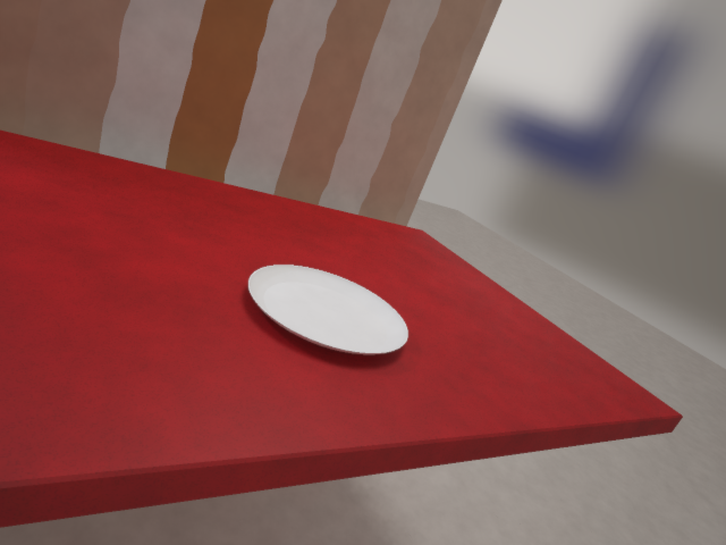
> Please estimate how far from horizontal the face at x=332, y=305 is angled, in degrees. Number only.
0
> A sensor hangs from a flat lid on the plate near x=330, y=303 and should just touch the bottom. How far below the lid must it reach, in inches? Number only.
0.5
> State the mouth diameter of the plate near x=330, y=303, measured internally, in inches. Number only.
6.8
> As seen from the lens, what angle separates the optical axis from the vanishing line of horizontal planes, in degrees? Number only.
19
